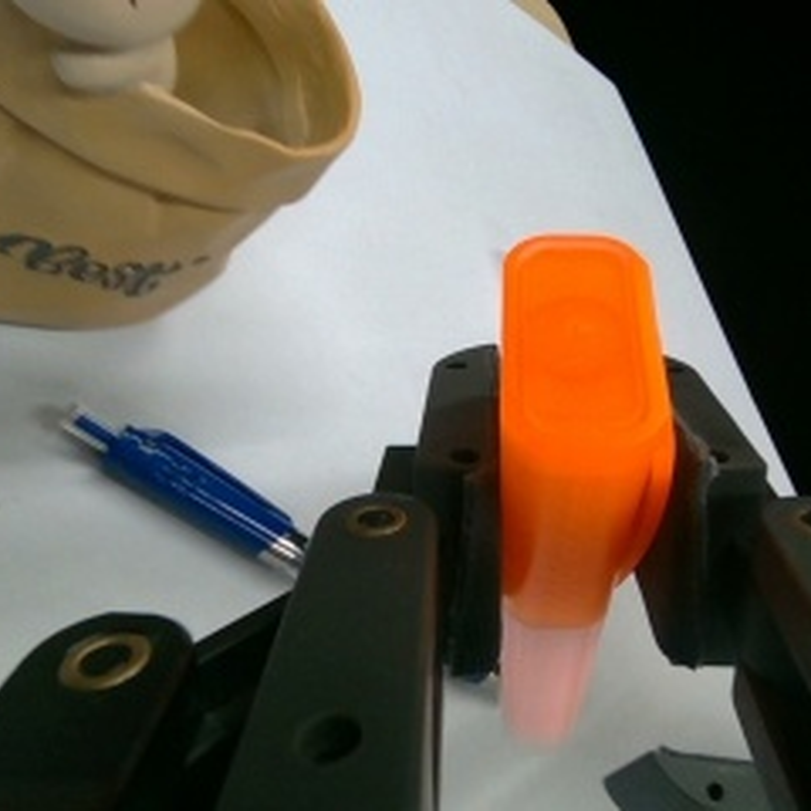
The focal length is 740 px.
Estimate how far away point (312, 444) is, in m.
0.22
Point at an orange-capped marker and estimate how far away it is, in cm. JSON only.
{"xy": [586, 413], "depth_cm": 8.1}
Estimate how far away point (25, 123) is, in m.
0.12
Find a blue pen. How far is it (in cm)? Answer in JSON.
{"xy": [153, 464], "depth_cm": 16.7}
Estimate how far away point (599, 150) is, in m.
0.52
